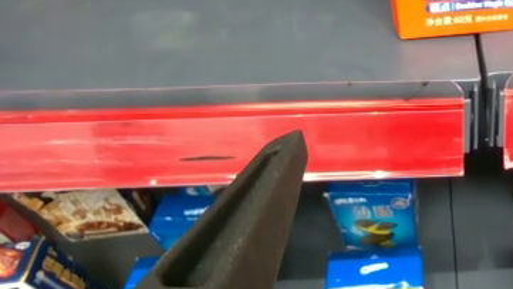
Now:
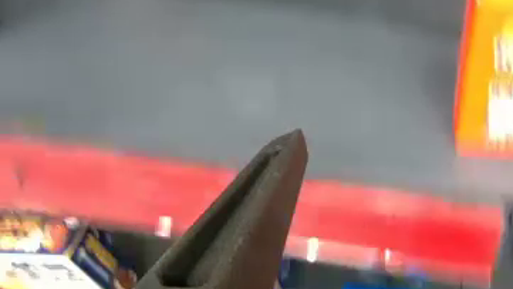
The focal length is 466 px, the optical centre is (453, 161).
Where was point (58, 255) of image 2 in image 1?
[15, 282]
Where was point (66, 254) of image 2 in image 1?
[22, 279]
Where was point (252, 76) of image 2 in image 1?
[168, 13]
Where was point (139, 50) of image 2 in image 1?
[36, 8]
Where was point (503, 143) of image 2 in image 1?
[451, 26]
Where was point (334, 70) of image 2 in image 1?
out of view
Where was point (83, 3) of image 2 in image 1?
out of view
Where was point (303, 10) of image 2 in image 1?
out of view
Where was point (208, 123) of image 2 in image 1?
[123, 62]
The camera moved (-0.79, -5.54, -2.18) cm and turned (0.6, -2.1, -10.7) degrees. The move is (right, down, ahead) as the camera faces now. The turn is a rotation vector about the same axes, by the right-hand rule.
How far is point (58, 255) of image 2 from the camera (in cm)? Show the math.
Match in image 1: (15, 282)
Lens distortion: too large to triangulate
Depth ≈ 46.3 cm
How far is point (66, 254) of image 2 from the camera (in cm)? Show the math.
Match in image 1: (22, 279)
Lens distortion: too large to triangulate
Depth ≈ 46.5 cm
